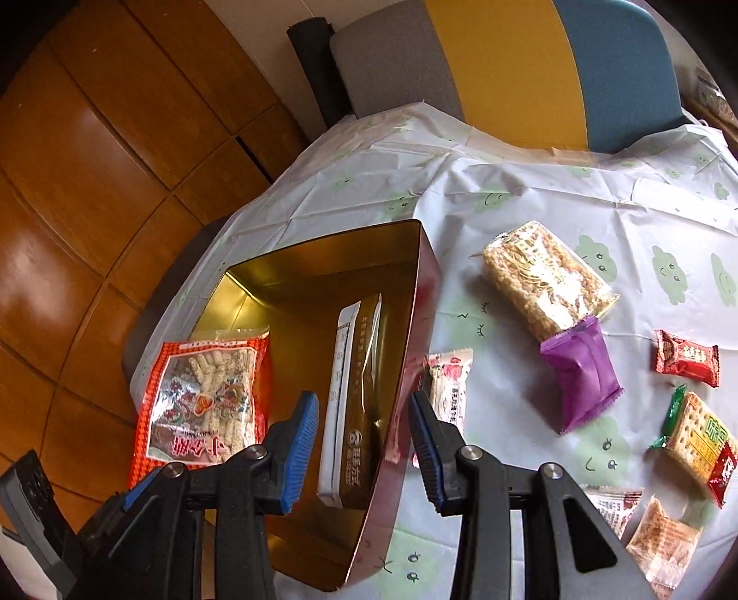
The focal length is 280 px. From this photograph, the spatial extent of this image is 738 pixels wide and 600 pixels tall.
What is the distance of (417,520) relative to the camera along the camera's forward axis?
14.9 centimetres

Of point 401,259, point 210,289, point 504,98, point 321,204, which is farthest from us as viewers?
point 504,98

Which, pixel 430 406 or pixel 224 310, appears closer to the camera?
pixel 430 406

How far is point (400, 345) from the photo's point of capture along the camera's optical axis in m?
0.229

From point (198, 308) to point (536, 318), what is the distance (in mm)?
516

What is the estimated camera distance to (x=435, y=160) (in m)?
0.376

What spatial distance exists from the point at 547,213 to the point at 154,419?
0.446 meters

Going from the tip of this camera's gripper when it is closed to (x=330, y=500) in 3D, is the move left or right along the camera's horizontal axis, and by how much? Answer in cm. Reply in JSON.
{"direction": "left", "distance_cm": 2.3}

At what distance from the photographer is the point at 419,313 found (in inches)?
7.44

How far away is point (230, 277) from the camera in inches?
13.94

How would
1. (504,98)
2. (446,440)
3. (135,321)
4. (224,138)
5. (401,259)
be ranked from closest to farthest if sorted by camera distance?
1. (446,440)
2. (401,259)
3. (504,98)
4. (135,321)
5. (224,138)

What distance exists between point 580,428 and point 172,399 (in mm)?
356

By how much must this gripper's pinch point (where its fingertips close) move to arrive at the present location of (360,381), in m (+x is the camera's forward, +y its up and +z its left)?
(0.073, -0.006, 0.003)

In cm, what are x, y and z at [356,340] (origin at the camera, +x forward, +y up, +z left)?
(22.7, -1.4, 0.5)

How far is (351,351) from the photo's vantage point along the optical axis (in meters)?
0.224

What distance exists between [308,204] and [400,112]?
431 mm

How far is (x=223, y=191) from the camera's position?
0.944 meters

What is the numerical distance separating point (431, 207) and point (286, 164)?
116.0 centimetres

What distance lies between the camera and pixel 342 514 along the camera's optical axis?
172 millimetres

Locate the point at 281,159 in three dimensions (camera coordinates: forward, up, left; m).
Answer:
(1.142, 0.766, 0.382)

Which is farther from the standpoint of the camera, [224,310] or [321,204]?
[321,204]

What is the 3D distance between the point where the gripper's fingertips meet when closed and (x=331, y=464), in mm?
80

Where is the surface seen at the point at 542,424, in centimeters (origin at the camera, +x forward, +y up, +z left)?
(14.9, -6.7, -11.7)

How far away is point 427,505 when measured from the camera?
0.501 feet

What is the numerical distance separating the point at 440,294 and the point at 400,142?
1.200 ft

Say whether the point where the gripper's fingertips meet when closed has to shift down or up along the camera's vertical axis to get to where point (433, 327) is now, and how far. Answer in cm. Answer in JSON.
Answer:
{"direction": "up", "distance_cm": 3.2}

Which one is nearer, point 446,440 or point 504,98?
point 446,440
